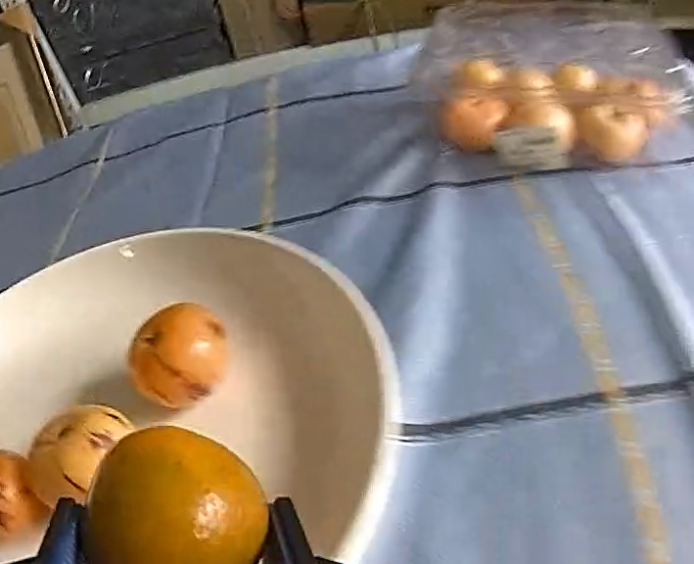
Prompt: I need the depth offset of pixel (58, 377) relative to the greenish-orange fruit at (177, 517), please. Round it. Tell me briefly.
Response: Depth difference is 18 cm.

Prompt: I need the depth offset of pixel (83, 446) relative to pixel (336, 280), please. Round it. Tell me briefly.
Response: Depth difference is -6 cm.

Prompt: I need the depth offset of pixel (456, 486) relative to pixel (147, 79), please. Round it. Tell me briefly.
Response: Depth difference is -105 cm.

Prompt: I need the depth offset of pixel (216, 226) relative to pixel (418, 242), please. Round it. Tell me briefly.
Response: Depth difference is 6 cm.

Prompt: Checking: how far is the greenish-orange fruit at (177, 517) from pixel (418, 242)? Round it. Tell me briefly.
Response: Just about 24 cm.

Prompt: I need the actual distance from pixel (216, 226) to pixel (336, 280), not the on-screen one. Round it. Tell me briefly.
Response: Approximately 15 cm.

